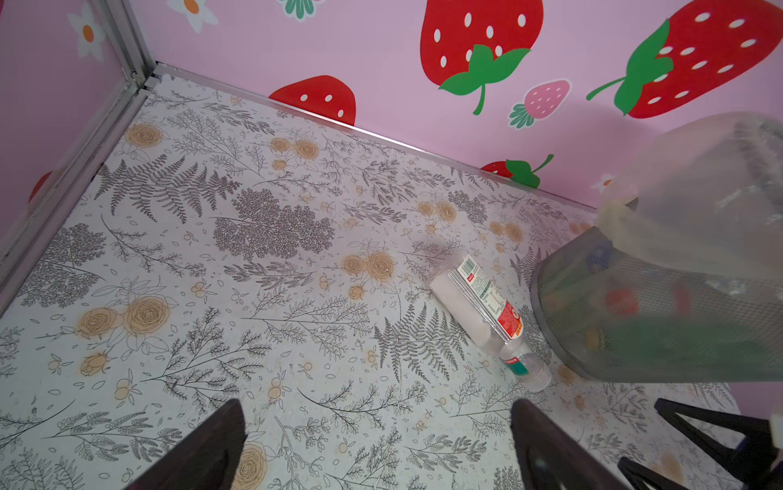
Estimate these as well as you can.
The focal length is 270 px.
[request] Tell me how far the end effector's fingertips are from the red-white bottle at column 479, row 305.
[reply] about 292 mm
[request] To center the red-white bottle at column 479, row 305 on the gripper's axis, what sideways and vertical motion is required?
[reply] right by 133 mm; down by 124 mm
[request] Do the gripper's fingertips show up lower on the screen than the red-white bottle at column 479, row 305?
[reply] yes
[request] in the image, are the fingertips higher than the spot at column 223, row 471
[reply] yes
